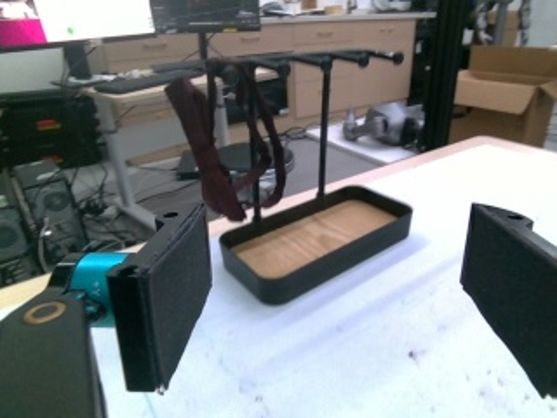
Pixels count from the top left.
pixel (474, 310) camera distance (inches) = 12
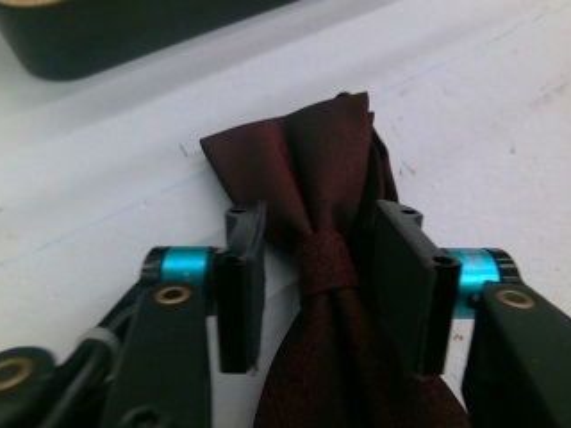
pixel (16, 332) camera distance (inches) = 4
